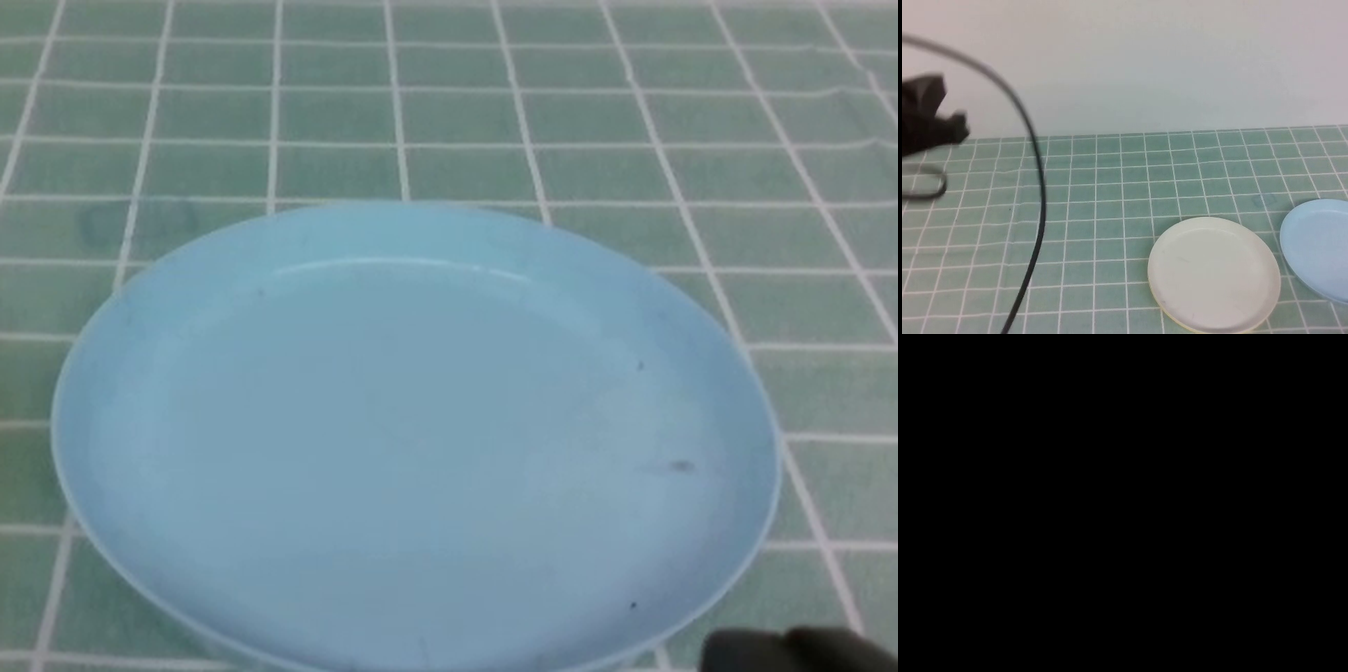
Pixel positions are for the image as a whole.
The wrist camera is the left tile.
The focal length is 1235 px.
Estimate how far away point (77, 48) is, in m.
0.502
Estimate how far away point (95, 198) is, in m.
0.429
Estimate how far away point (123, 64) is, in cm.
49.3
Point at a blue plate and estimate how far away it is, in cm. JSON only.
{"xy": [413, 442], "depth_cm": 34.3}
